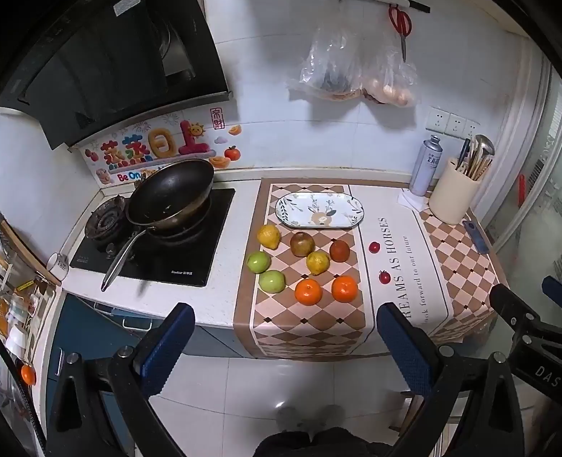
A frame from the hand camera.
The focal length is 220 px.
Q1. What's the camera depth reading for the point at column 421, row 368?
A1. 58 mm

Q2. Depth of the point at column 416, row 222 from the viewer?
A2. 646 mm

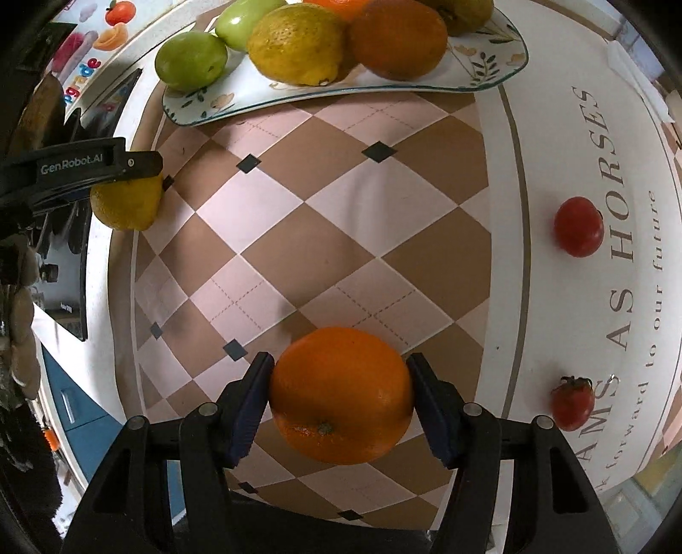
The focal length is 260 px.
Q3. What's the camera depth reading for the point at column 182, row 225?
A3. 162 mm

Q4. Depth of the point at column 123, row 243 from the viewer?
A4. 182 mm

